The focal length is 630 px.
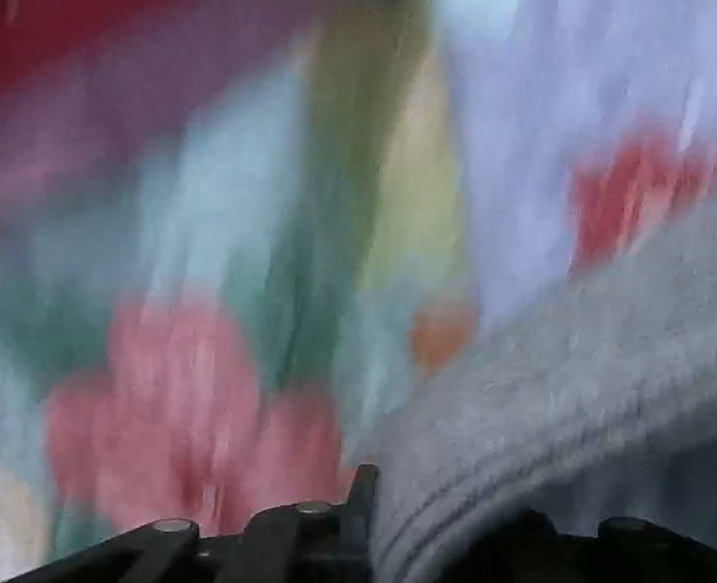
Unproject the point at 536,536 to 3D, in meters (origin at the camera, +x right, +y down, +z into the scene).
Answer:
(0.025, 0.034, 0.084)

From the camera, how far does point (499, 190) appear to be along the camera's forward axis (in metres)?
0.140

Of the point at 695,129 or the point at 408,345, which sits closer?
the point at 695,129

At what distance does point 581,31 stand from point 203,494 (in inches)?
7.28

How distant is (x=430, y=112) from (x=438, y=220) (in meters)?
0.033

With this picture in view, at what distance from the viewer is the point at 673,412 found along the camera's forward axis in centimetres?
7.0

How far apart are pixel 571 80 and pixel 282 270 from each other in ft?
0.354

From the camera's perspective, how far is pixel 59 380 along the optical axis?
0.702 feet

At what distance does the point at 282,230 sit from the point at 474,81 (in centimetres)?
8.2

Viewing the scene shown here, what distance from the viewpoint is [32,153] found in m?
0.182

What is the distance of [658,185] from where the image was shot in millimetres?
117

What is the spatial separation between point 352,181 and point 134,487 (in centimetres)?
13.4

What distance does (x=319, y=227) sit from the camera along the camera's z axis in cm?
20.6

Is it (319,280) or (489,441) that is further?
(319,280)

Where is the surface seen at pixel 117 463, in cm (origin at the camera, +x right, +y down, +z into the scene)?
(-8.8, 6.1, 21.9)

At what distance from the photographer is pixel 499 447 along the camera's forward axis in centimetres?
8.2

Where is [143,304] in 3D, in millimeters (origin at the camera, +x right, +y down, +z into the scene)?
(-70, 4, 202)

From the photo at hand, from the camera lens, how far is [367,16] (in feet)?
0.650

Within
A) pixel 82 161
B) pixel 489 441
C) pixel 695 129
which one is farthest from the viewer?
pixel 82 161

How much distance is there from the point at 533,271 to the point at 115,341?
14.1 centimetres

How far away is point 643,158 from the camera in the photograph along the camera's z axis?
11.9 cm

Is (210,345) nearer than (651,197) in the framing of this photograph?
No

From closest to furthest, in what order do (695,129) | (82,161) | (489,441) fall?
(489,441) < (695,129) < (82,161)
